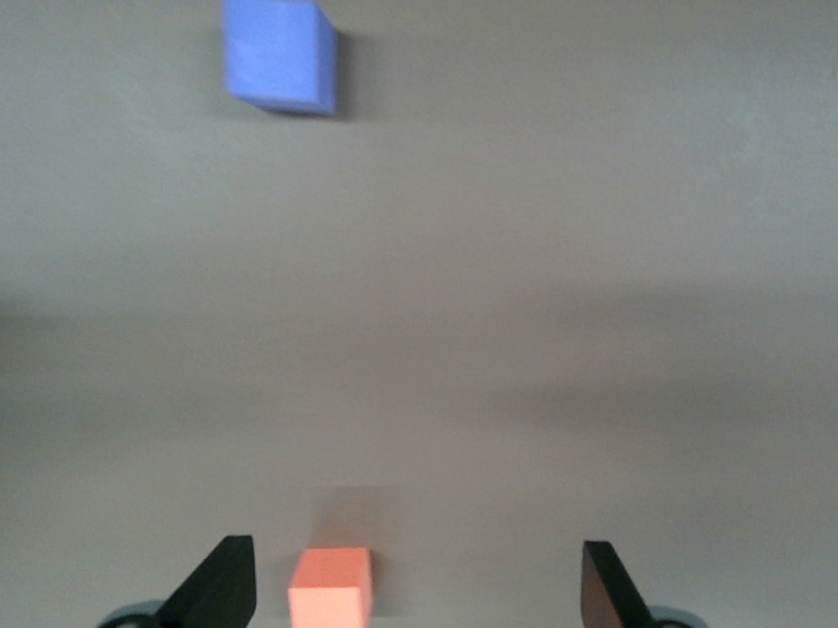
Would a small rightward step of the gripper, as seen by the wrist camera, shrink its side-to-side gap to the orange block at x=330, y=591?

no

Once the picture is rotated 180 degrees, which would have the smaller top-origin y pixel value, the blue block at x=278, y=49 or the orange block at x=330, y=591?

the orange block

